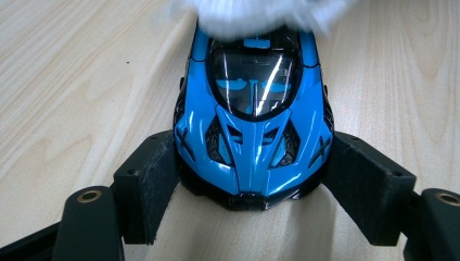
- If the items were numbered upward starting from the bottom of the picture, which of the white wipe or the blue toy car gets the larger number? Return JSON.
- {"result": "the white wipe"}
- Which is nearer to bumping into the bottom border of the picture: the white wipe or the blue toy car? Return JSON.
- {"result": "the blue toy car"}
